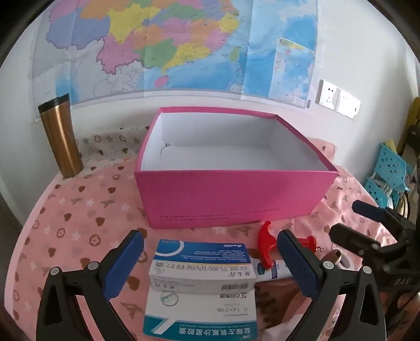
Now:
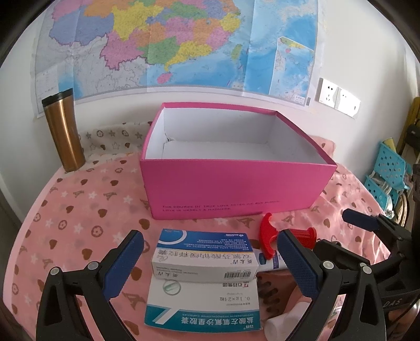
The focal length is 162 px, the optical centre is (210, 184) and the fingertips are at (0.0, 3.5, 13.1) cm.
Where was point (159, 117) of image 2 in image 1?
[156, 122]
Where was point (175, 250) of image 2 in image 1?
[172, 262]
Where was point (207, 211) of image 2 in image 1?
[205, 220]
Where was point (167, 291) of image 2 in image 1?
[165, 302]
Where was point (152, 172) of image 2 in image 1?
[148, 184]
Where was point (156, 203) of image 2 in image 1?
[153, 214]
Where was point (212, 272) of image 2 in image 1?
[210, 284]
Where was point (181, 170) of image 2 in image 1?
[178, 180]
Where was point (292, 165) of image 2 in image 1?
[292, 173]
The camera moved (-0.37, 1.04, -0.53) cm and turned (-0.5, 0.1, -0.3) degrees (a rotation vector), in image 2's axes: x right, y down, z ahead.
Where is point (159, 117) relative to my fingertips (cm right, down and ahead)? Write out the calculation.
Same point in image 1: (156, 122)
Lens distortion: too large to triangulate
Depth ~ 28.2 cm
Right of the camera ~ -9.9 cm
Down from the camera ~ -13.0 cm
From the fingertips = (right, down, depth) - fingertips = (-9.9, -13.0, 28.2) - (0.0, 3.5, 13.1) = (-9.9, -16.5, 15.1) cm
Between the fingers? no
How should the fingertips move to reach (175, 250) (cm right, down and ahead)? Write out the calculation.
Same point in image 1: (172, 262)
Lens distortion: too large to triangulate
Depth ~ 15.7 cm
Right of the camera ~ -3.7 cm
Down from the camera ~ 6.9 cm
From the fingertips = (right, down, depth) - fingertips = (-3.7, 6.9, 15.7) - (0.0, 3.5, 13.1) = (-3.7, 3.4, 2.6) cm
Between the fingers? no
